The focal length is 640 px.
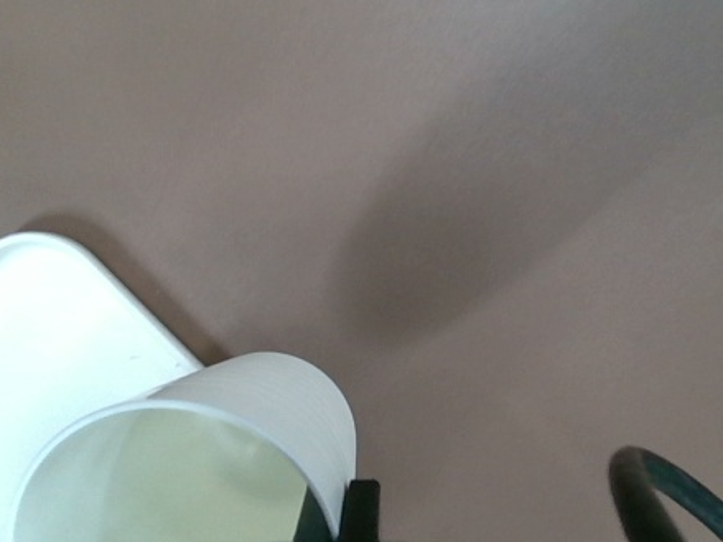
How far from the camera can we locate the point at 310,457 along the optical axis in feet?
0.463

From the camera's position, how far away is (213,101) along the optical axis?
27.2cm

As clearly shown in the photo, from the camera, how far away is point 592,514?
302 mm

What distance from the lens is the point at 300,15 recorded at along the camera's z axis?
0.262 metres

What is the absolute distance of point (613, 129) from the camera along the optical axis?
26.2 cm

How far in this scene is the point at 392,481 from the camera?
307 millimetres

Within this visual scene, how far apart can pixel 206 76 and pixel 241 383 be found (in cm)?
15.5

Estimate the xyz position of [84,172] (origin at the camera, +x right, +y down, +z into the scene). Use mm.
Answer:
(-121, -43, 283)

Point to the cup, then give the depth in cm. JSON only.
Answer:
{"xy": [168, 495], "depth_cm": 18.8}

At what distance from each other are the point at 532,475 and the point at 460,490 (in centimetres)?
3.5

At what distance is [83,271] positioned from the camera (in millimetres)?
289

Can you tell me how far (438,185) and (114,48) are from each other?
14.8cm

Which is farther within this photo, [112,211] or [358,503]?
[112,211]

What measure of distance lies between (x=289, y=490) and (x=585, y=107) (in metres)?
0.189

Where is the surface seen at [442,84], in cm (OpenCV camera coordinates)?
(3.4, -7.7, 26.4)

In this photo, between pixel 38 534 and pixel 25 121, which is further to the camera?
pixel 25 121

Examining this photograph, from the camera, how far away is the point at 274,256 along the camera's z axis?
286 millimetres
